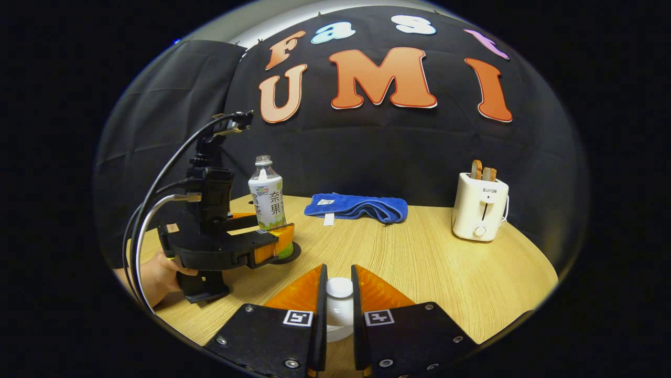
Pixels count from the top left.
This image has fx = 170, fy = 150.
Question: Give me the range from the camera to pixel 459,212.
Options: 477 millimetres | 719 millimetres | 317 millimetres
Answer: 317 millimetres

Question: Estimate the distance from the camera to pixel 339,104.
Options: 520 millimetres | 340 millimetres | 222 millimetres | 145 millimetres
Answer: 520 millimetres

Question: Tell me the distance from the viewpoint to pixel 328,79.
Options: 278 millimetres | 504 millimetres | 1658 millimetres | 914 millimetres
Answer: 504 millimetres

